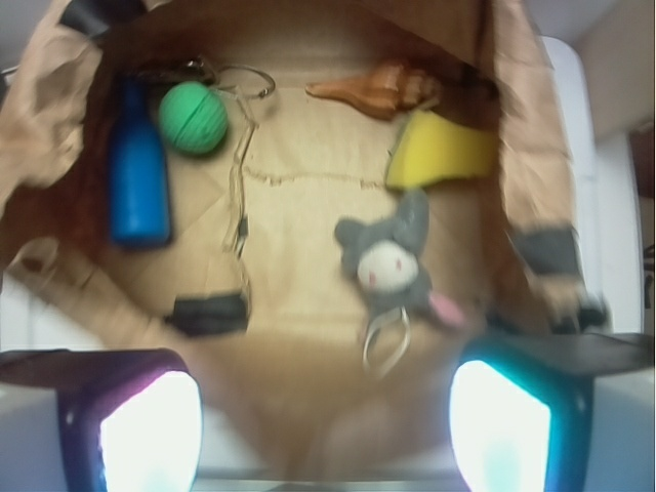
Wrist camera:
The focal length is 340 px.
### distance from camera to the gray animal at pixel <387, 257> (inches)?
7.4

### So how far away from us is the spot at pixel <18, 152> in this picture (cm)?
13.8

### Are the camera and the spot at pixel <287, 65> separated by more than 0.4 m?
No

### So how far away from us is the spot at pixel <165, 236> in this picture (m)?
0.214

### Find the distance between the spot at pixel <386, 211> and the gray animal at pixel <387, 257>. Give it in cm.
5.1

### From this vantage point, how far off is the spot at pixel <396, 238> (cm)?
19.3

